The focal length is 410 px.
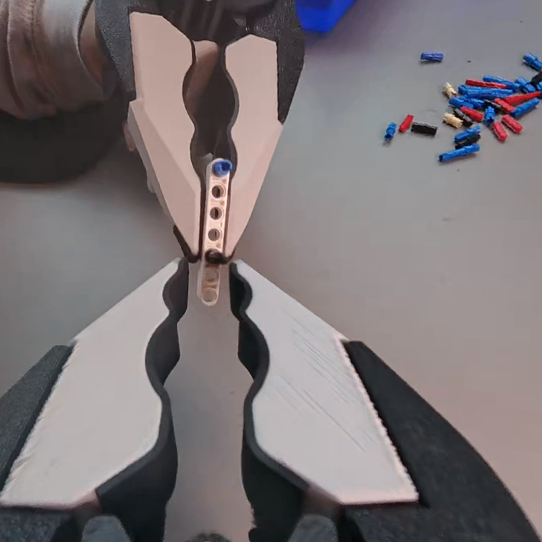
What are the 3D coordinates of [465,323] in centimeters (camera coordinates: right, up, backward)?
(9.2, -2.7, -21.5)

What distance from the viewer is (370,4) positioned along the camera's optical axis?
1.365ft

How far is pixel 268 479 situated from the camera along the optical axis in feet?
0.22

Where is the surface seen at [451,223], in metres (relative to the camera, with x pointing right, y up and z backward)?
(0.099, 0.025, -0.254)

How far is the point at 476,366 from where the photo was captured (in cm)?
20.1

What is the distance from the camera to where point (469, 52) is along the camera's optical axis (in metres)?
0.36

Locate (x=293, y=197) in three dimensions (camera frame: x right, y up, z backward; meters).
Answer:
(0.010, 0.045, -0.270)

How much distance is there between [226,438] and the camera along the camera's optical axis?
0.584ft

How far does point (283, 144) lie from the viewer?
11.85 inches

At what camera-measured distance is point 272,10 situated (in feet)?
0.66

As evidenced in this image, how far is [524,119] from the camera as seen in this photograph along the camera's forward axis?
12.14 inches

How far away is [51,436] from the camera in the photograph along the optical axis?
0.215 ft

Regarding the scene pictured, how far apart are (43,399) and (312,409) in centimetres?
5.3
